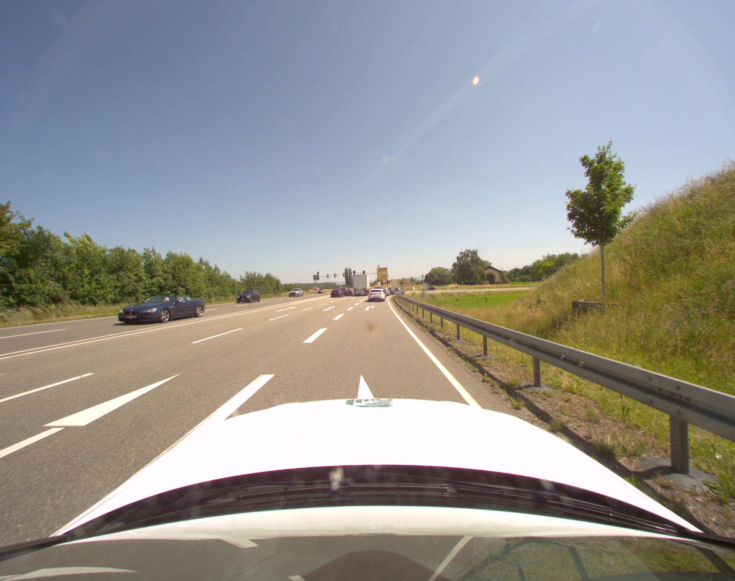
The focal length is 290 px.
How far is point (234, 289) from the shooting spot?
44097 mm

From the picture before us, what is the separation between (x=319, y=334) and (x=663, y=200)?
47.9ft

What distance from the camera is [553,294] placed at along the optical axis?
1352 cm

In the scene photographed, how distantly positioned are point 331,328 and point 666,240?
38.8ft

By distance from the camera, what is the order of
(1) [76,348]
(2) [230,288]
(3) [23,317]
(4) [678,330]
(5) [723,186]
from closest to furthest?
1. (4) [678,330]
2. (1) [76,348]
3. (5) [723,186]
4. (3) [23,317]
5. (2) [230,288]

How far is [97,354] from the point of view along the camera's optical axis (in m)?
7.07

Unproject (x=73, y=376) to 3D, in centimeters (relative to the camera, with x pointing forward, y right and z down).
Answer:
(530, -545, 157)

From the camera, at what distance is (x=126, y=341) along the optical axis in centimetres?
904

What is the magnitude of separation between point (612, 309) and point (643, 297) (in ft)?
2.26

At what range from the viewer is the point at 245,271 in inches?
1992

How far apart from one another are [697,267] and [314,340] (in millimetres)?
9445

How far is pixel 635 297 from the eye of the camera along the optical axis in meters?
7.58

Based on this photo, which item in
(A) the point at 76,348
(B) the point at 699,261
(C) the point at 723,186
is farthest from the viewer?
(C) the point at 723,186

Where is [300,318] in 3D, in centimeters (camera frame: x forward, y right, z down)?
(1528, -359, 144)

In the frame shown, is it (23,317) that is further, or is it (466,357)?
(23,317)

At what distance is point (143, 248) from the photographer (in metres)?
29.2

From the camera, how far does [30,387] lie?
476cm

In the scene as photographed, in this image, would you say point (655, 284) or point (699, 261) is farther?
point (655, 284)

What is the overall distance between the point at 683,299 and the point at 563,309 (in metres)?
3.41

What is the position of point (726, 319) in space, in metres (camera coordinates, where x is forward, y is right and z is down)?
(4.93, 6.02, 0.47)

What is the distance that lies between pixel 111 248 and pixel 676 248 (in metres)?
35.0

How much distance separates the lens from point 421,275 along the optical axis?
68873 mm

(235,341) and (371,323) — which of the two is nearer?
(235,341)
